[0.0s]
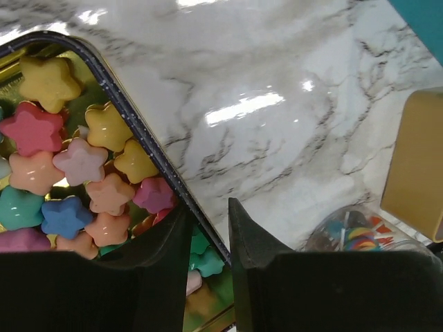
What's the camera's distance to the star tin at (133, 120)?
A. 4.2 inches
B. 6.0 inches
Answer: A
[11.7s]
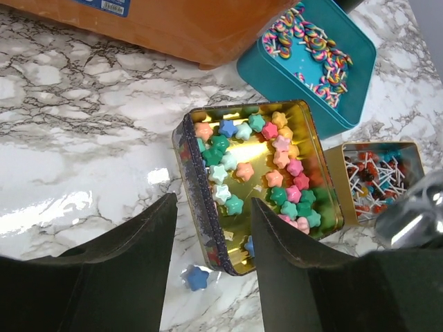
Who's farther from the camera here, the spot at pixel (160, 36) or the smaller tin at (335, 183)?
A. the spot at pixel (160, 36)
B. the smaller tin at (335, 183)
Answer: B
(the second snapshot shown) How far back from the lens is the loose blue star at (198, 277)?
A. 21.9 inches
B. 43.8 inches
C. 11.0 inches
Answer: C
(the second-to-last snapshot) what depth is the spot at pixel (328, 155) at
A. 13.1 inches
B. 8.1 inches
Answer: B
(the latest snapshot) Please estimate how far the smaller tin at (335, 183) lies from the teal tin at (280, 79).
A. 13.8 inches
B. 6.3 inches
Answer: B
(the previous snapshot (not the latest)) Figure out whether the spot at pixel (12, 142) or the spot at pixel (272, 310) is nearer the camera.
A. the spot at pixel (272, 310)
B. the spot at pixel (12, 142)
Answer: A
